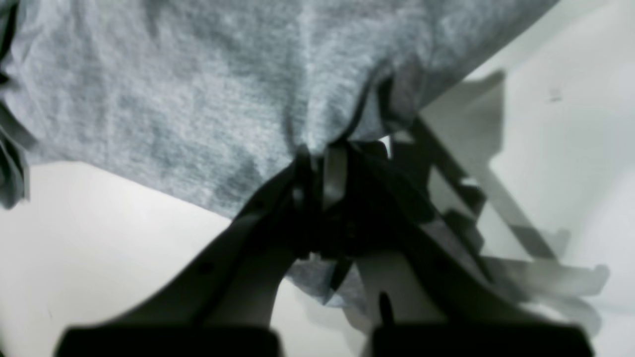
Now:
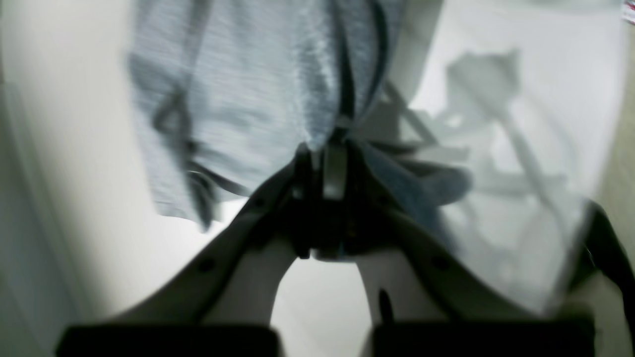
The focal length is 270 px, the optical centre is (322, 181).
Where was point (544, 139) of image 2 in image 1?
out of view
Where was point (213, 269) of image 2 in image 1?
on the gripper
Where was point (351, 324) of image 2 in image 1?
out of view
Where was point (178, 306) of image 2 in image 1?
on the gripper
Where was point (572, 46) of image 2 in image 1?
out of view
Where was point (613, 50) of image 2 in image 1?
out of view
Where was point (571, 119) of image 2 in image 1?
out of view
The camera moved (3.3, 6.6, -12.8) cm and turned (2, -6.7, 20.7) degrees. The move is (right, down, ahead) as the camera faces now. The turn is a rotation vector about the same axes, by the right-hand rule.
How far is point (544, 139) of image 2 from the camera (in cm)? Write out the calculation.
In image 1: out of view, so can't triangulate
Estimated depth ≈ 19.0 cm
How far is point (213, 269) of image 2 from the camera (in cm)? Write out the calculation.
In image 1: it moves with the camera, so can't triangulate
Estimated depth ≈ 6.2 cm
